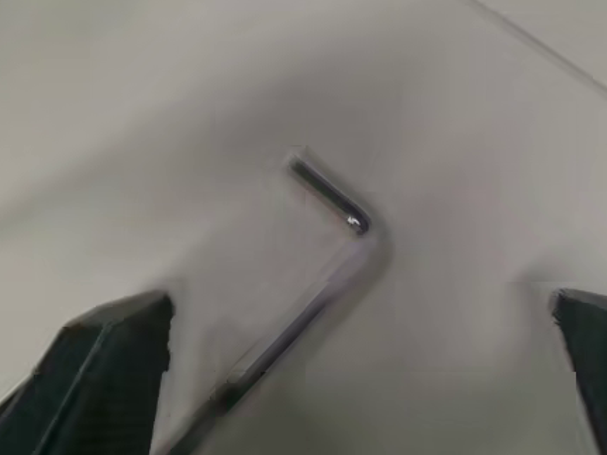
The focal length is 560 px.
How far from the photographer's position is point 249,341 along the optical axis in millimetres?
108

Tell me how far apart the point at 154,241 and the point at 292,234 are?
3.0 centimetres

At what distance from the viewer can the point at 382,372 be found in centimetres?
10.6

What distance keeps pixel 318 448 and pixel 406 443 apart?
0.052 ft

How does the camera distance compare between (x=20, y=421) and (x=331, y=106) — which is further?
(x=331, y=106)

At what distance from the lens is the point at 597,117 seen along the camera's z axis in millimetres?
138

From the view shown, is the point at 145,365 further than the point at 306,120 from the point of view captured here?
No

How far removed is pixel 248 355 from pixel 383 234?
3.8 centimetres

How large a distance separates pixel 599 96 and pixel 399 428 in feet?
0.323

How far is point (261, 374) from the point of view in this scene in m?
0.105

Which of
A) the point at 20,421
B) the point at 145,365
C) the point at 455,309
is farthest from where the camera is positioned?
the point at 455,309

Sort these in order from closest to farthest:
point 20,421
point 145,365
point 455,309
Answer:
point 20,421
point 145,365
point 455,309

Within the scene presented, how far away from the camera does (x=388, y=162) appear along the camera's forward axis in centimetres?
12.8

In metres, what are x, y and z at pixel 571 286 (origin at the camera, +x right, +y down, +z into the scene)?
(0.056, 0.012, 0.116)

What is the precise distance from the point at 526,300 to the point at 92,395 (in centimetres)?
8.6

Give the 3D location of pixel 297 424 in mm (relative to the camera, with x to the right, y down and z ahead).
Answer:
(-1, 36, 100)

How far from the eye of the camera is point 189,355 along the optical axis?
0.107 meters

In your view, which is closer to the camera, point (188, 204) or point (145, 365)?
point (145, 365)

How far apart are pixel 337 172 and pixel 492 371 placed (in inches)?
2.10

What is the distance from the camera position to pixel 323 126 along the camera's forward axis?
0.133 meters

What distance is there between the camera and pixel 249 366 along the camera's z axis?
10.5 centimetres

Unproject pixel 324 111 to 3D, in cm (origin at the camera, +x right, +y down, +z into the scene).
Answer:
(0.5, -2.7, 13.5)

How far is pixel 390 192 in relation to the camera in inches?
4.90
